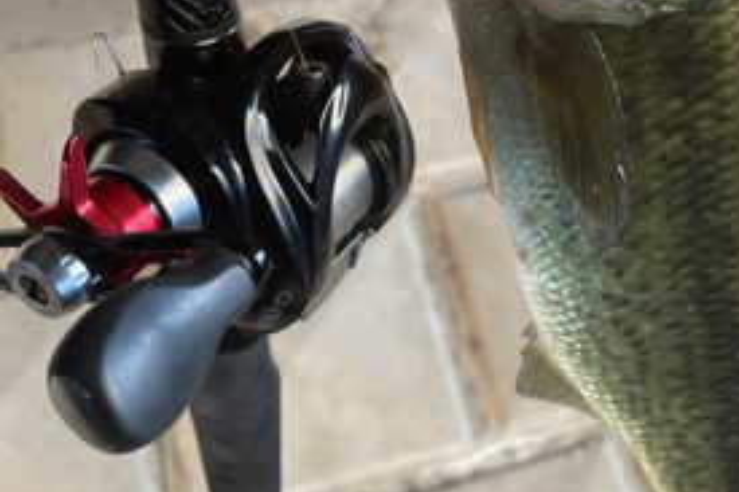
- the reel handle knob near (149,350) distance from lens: 10 in
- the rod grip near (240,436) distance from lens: 15 in
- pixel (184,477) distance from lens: 20 in
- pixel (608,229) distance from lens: 13 in
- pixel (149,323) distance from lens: 10 in
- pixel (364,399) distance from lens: 21 in
